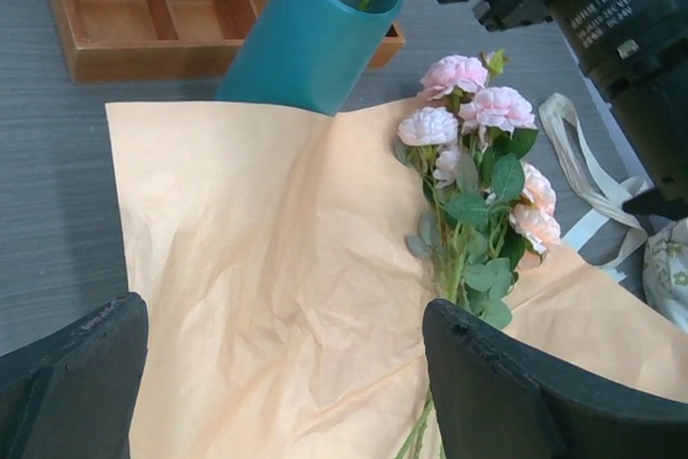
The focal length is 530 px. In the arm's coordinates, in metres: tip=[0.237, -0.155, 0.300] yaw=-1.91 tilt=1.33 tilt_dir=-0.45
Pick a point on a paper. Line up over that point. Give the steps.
Paper: at (287, 188)
Going straight down, the gripper lands at: (150, 401)
Error right in the picture ≈ 0.069 m
Error up in the picture ≈ 0.139 m
Picture right, in the arm's axes = (cos(yaw), sin(yaw)) = (cos(-1.91), sin(-1.91)) = (-0.333, -0.943)
Picture up, in the arm's axes = (-sin(yaw), cos(yaw)) = (0.943, -0.333)
Move = error right × picture right + error up × picture up = 0.069 × (-0.333, -0.943) + 0.139 × (0.943, -0.333) = (0.108, -0.111) m
Target = tip + move = (0.237, -0.155) + (0.108, -0.111) = (0.345, -0.266) m
Distance to move = √(0.108² + (-0.111)²) = 0.155 m
Lined up before the move (within 0.02 m)? 0.155 ≥ 0.02, so no
